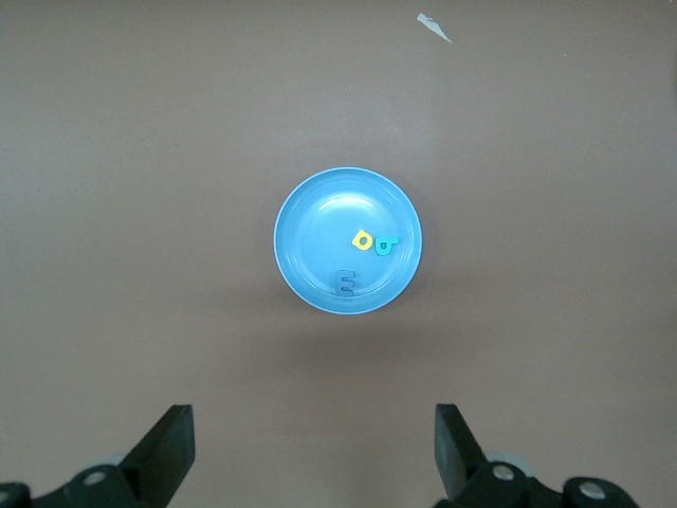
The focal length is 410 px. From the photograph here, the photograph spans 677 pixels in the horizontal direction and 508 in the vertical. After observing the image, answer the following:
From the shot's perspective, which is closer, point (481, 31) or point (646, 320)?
point (481, 31)

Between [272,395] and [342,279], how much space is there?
20.4 cm

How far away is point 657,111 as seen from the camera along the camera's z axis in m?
0.53

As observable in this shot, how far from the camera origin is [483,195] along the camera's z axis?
1.823ft

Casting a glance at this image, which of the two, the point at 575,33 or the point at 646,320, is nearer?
the point at 575,33

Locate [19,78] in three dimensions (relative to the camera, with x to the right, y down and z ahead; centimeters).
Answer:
(-44.1, -24.6, 55.7)

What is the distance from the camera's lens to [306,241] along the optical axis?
0.57 metres

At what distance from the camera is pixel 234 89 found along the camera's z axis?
0.55 metres

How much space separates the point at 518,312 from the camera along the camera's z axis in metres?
0.57

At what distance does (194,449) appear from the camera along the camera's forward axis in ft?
0.51

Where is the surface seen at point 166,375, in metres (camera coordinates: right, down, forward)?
(-0.261, 0.174, 0.608)

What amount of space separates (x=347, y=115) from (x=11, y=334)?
0.59 m

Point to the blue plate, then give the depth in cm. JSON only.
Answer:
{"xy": [317, 228], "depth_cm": 56.6}

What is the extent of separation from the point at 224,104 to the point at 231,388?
405 mm

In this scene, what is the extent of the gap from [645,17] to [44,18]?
78.4 centimetres

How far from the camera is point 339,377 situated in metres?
0.60

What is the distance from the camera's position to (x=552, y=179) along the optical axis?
21.62 inches
